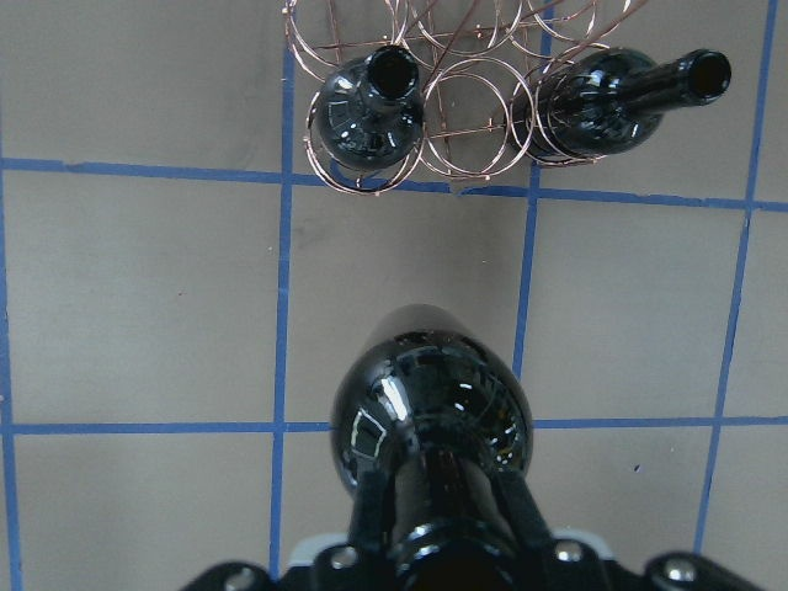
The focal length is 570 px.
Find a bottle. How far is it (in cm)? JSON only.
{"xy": [376, 91], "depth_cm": 27.4}
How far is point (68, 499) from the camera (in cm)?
53.7
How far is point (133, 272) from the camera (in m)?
0.512
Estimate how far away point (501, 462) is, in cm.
18.4
